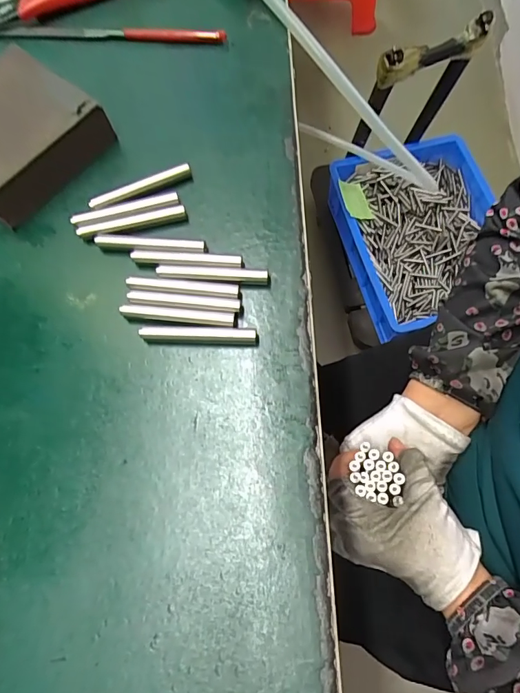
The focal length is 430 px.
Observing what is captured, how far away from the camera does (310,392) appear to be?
20.7cm

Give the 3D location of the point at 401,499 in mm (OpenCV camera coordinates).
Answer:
(98, 107, 283)

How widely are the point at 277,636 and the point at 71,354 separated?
0.536ft

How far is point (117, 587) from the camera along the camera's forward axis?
186 mm

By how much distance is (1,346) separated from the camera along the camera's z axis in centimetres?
22.7

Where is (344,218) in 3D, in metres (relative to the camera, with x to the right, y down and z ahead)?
(0.188, -0.277, 0.932)

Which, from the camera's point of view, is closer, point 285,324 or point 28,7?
point 285,324

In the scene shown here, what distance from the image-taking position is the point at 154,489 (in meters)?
0.198

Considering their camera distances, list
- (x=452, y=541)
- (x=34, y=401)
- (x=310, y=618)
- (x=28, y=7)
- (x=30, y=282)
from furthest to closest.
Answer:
(x=28, y=7), (x=452, y=541), (x=30, y=282), (x=34, y=401), (x=310, y=618)

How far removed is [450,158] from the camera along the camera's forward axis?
95.9cm

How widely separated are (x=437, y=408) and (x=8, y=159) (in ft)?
1.015

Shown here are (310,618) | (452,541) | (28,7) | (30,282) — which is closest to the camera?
(310,618)

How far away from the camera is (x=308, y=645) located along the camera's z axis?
171 mm

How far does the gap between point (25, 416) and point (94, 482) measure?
48 mm

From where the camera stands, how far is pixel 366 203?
0.920 meters

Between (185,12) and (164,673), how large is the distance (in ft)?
1.267

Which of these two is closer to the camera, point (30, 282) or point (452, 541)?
point (30, 282)

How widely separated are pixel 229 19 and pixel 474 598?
1.318 ft

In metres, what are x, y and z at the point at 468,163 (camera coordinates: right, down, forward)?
(0.478, -0.415, 0.957)

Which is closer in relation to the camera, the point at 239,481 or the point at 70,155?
the point at 239,481

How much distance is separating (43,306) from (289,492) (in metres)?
0.159

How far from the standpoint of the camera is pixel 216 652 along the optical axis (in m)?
0.175

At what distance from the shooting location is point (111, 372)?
218 millimetres
